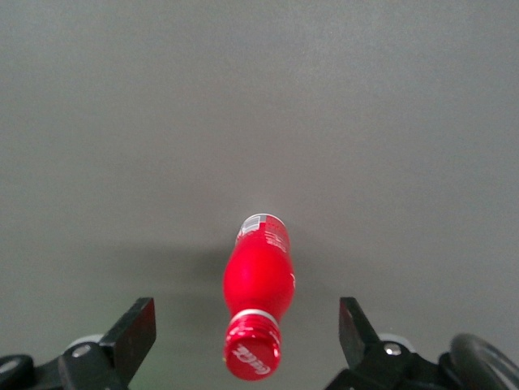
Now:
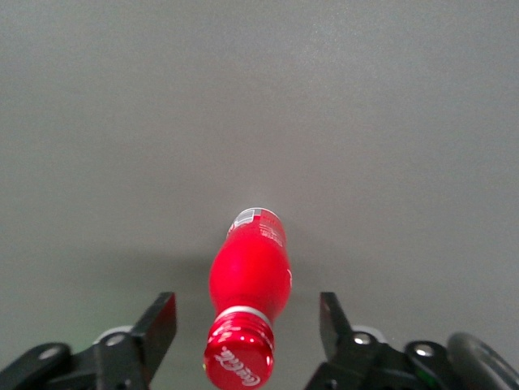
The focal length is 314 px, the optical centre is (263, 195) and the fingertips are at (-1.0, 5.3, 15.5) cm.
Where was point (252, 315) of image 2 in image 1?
[261, 317]
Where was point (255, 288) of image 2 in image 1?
[264, 292]
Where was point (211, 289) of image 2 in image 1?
[225, 293]
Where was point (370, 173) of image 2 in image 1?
[365, 179]
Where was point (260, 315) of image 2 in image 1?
[268, 316]
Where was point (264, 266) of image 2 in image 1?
[270, 273]
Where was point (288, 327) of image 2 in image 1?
[291, 320]
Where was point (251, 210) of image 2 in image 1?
[257, 217]
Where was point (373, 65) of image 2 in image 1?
[366, 79]
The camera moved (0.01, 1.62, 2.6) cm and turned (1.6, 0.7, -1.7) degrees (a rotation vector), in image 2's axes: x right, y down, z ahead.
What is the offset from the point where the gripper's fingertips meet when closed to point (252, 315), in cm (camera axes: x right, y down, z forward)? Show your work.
In image 1: (261, 317)
Lens distortion: small
With the camera's turn undone = (261, 317) rotated by (-1.6, -0.7, 1.7) degrees = (253, 327)
Disparity in y = 327 - 315 = 12 px
Pixels from centre = 327 - 195 = 132 px
Depth = (focal length * move down - pixels from centre * move ahead) / disparity = (314 * 1.62 - 132 * 2.6) / 12 = (508.68 - 343.2) / 12 = 165.48 / 12 = 13.8 cm
Right of the camera = (x - centre x) * depth / focal length = (252 - 263) * 13.8 / 314 = -0.5 cm
Down from the camera = (y - centre y) * depth / focal length = (315 - 195) * 13.8 / 314 = 5.3 cm
From the fingertips = (right, down, depth) - fingertips = (-0.5, 5.3, 13.8) - (-1.0, 5.3, 15.5) = (0.5, 0.0, -1.7) cm
Would the fingertips close on that exact spot? yes
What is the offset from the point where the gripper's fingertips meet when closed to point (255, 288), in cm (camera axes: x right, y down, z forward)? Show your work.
In image 1: (264, 292)
Lens distortion: small
With the camera's turn undone = (264, 292) rotated by (-1.6, -0.7, 1.7) degrees = (257, 302)
Disparity in y = 302 - 288 = 14 px
Pixels from centre = 302 - 195 = 107 px
Depth = (focal length * move down - pixels from centre * move ahead) / disparity = (314 * 1.62 - 107 * 2.6) / 14 = (508.68 - 278.2) / 14 = 230.48 / 14 = 16.5 cm
Right of the camera = (x - centre x) * depth / focal length = (255 - 263) * 16.5 / 314 = -0.4 cm
Down from the camera = (y - centre y) * depth / focal length = (288 - 195) * 16.5 / 314 = 4.9 cm
From the fingertips = (right, down, depth) - fingertips = (-0.4, 4.9, 16.5) - (-1.0, 5.3, 15.5) = (0.6, -0.4, 1.0) cm
Would the fingertips close on that exact spot? maybe
